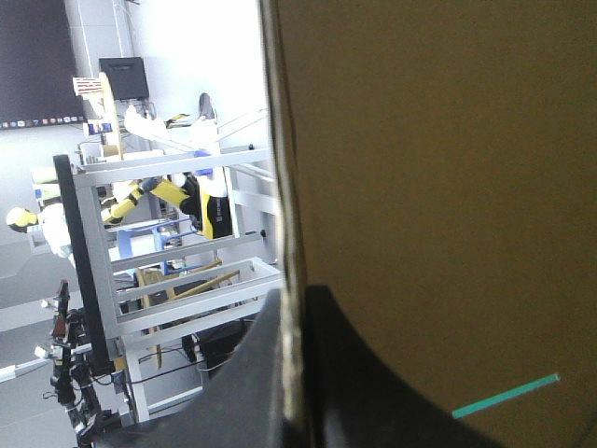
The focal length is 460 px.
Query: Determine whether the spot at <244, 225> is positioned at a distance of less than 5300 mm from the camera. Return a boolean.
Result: True
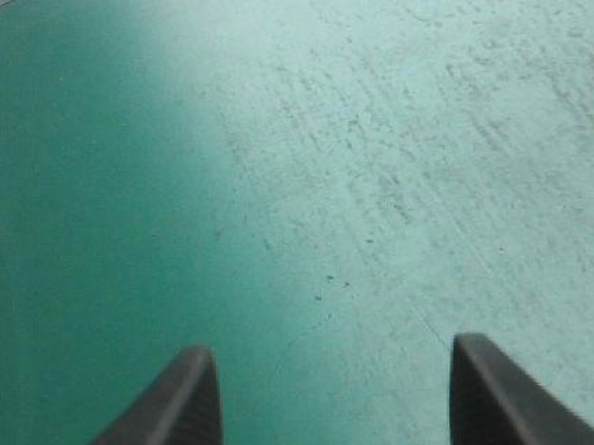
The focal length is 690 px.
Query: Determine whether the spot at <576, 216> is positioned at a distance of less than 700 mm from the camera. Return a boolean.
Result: True
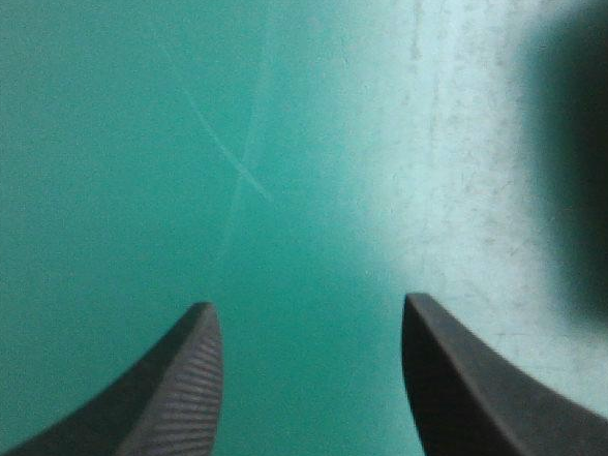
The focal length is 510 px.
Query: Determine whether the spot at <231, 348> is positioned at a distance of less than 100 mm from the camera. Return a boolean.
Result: False
